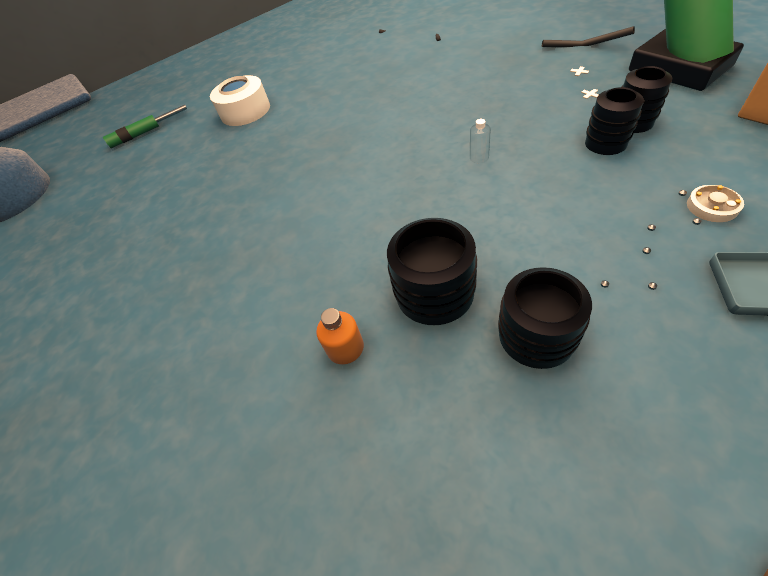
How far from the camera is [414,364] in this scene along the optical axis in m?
0.841

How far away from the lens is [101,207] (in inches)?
53.55

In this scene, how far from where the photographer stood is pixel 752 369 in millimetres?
731

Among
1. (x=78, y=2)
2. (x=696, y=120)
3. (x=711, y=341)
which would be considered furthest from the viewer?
(x=78, y=2)

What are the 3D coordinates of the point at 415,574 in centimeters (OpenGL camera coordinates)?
(4.9, -44.5, -63.0)

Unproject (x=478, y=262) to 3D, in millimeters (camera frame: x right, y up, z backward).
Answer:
(227, 61, -973)

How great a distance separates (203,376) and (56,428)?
1.084 feet

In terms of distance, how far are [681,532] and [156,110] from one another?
2.128 meters

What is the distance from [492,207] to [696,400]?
1.993ft

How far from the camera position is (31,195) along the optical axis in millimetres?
1430

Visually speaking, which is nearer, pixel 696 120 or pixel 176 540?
pixel 176 540

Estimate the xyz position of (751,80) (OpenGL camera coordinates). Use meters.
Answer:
(1.109, 0.626, -1.223)

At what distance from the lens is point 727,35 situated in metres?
1.166

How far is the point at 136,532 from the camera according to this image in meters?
0.730

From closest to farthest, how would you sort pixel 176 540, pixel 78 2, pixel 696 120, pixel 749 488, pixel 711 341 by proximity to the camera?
1. pixel 749 488
2. pixel 176 540
3. pixel 711 341
4. pixel 696 120
5. pixel 78 2

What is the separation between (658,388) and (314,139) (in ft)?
3.990

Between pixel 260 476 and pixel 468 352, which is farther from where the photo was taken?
pixel 468 352

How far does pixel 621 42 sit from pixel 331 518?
177.5 cm

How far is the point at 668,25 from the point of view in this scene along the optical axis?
48.31 inches

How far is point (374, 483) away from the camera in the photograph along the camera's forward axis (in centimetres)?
71.7

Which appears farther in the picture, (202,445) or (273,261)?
(273,261)

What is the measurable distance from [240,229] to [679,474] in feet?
3.744

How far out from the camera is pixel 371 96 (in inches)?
59.75
